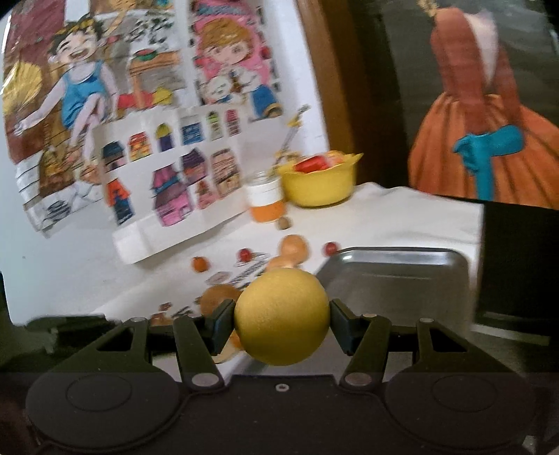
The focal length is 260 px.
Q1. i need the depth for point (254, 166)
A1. 614 mm

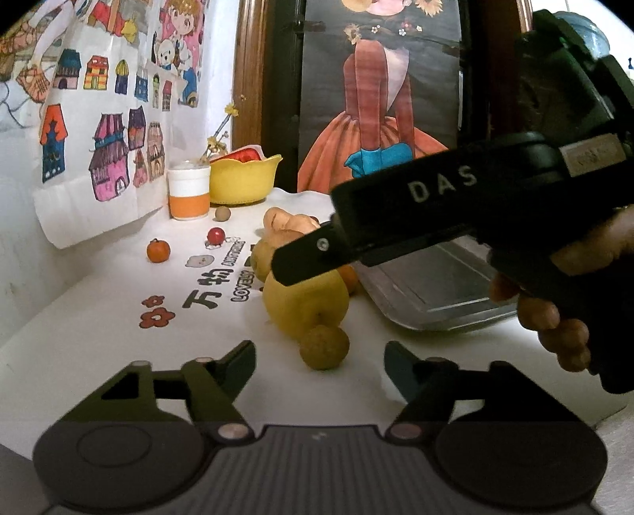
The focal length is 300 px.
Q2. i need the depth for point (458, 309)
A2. 235 mm

